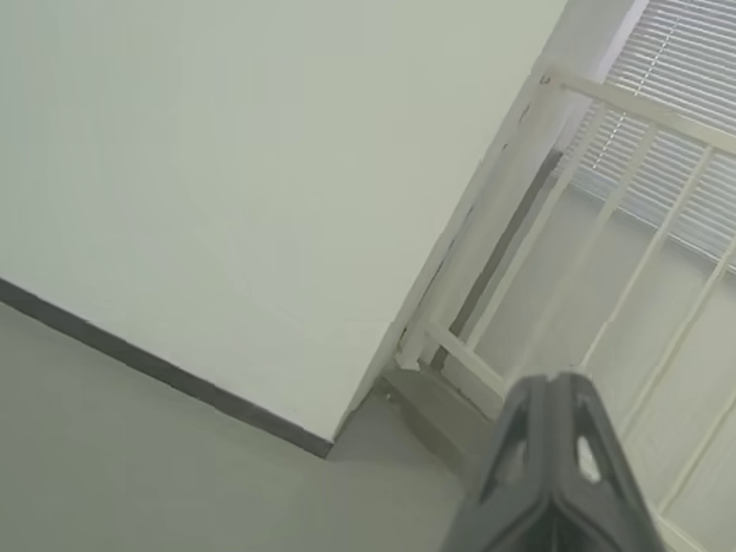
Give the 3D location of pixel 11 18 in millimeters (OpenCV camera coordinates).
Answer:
(-605, -451, 1378)

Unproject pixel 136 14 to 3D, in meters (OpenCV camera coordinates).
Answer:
(-0.390, -0.457, 1.330)

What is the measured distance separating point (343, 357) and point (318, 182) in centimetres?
33.7

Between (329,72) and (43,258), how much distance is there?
0.633 metres

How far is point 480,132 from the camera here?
4.150 feet

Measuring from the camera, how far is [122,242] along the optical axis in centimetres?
141.9

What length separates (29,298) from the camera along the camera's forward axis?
1.476 metres

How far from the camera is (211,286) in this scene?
1.404 meters

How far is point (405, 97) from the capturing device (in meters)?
1.271

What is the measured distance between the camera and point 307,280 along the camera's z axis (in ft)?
4.498

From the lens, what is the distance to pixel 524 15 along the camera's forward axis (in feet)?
3.951

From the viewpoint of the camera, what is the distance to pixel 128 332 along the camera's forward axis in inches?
56.97

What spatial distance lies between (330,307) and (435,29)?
21.79 inches

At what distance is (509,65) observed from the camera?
1229 millimetres

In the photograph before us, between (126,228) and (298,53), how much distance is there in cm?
45.3

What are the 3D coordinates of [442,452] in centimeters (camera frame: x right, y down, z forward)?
(15.9, 37.9, 147.2)

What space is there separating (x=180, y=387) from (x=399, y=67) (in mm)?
742
